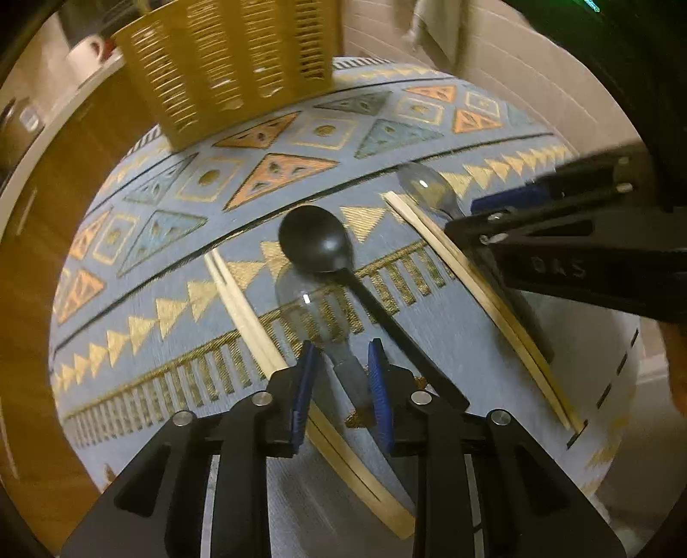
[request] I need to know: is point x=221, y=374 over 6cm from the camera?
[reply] Yes
